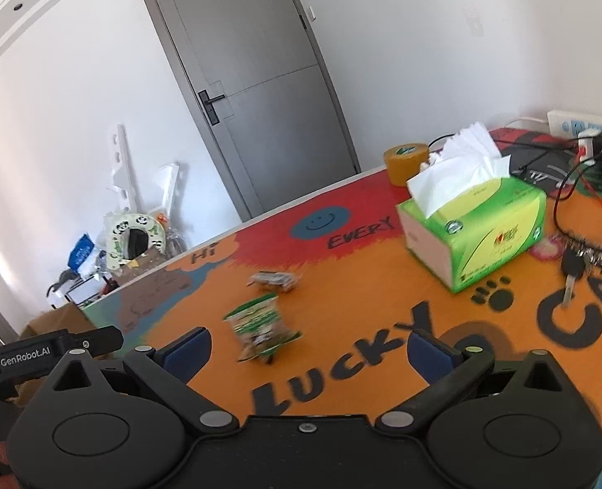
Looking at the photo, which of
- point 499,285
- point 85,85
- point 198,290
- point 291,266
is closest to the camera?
point 499,285

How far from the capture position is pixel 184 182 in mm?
1799

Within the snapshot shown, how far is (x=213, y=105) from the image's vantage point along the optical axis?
5.421ft

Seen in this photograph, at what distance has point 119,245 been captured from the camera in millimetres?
1530

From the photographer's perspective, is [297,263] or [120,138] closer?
[297,263]

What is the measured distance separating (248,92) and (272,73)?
0.185 m

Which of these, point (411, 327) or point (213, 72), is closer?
point (411, 327)

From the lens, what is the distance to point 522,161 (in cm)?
40.3

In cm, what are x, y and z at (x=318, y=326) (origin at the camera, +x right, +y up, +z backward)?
(1.6, -7.7, -28.3)

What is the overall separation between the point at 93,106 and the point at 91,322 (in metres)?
1.792

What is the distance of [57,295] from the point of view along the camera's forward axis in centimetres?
164.3

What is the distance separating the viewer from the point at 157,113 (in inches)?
62.48

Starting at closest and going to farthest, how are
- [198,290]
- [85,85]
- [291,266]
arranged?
[291,266] < [198,290] < [85,85]

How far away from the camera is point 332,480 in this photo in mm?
39

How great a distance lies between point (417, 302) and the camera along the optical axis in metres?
0.262

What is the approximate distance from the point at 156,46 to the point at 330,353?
6.356 ft

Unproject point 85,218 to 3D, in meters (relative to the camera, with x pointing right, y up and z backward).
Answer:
(-1.462, 0.189, -1.719)

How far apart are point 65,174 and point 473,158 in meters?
2.195

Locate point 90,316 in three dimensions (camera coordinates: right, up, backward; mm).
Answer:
(-428, -142, -508)

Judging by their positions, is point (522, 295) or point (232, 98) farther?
point (232, 98)

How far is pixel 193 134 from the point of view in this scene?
5.558 ft

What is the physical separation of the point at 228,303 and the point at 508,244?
12.56 inches

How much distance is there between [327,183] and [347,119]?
0.449 metres
